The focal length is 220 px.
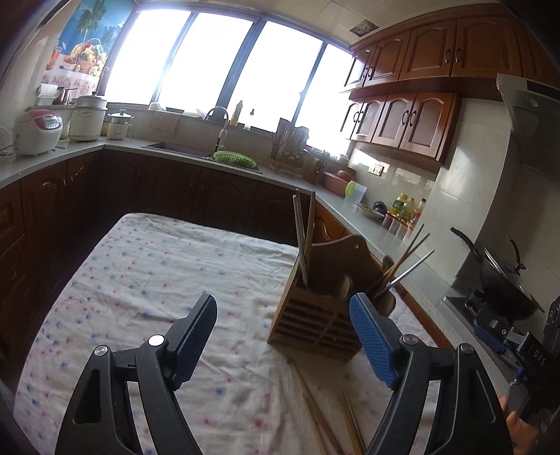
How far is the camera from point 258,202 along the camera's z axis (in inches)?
55.40

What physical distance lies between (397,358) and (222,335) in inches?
11.61

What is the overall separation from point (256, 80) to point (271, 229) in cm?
150.3

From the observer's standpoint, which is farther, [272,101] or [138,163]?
[272,101]

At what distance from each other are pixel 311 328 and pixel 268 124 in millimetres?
2066

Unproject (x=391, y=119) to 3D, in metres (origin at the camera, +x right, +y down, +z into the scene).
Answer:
(0.758, -0.845, 1.205)

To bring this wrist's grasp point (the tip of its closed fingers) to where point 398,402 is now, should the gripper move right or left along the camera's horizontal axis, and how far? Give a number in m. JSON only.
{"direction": "right", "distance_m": 0.033}

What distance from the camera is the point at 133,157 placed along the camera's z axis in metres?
1.077

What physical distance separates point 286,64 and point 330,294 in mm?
2269

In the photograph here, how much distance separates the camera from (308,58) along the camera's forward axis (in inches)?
63.96

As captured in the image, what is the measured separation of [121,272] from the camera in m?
0.318

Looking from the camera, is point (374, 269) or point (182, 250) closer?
point (374, 269)

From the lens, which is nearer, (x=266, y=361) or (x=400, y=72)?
(x=266, y=361)

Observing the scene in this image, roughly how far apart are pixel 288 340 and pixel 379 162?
1.907 m

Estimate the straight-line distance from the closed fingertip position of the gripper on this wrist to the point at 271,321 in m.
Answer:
0.261

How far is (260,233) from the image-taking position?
4.987ft

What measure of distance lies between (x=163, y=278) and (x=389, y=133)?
1514 millimetres

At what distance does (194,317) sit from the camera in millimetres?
83

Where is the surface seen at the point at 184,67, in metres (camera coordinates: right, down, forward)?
(-0.972, -1.710, 1.455)

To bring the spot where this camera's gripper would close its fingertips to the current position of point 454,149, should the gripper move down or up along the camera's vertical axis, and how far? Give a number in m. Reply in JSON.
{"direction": "up", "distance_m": 0.489}

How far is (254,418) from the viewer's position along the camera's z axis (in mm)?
195

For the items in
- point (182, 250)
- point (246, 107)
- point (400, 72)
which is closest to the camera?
point (182, 250)

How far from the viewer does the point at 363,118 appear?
5.082 ft

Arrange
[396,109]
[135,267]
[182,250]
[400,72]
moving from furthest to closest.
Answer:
[396,109] → [400,72] → [182,250] → [135,267]

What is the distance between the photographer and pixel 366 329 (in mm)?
86

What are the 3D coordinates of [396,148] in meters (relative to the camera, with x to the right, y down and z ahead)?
(0.721, -0.578, 1.152)

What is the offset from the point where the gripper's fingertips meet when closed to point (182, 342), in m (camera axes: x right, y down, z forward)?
(-0.038, 0.004, -0.062)
